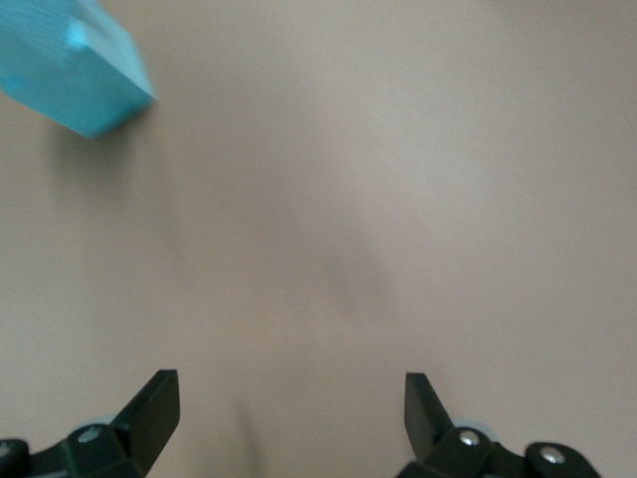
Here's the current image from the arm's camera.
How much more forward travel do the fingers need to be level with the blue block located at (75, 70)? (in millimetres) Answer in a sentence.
Moving straight along its axis, the tool tip reaches the level of the blue block located at (75, 70) after 92 millimetres.

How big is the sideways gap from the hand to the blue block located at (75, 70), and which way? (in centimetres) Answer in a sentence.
Seen from the wrist camera, the blue block located at (75, 70) is offset from the fingertips by 14.1 centimetres to the left.

